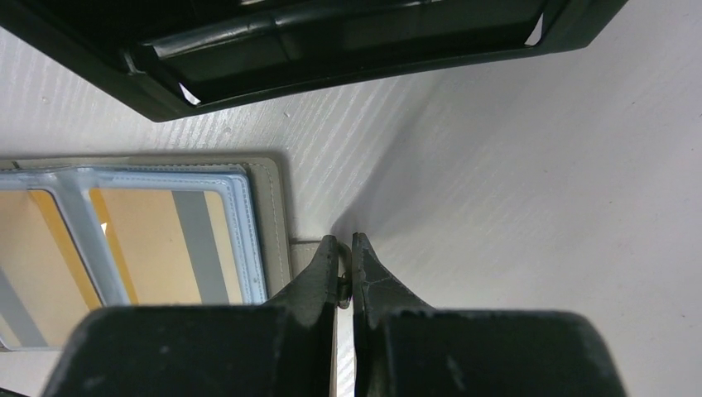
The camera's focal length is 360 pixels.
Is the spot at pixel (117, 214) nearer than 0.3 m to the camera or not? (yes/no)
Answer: yes
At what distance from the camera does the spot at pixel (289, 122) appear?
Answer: approximately 0.133 m
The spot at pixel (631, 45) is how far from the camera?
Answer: approximately 0.120 m
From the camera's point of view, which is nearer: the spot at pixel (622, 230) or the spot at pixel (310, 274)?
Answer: the spot at pixel (310, 274)
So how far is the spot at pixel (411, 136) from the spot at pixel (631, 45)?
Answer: approximately 0.078 m
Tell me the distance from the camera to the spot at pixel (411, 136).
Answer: approximately 0.135 m
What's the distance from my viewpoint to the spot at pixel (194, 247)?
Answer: approximately 0.148 m
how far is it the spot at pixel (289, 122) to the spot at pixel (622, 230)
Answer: approximately 0.147 m
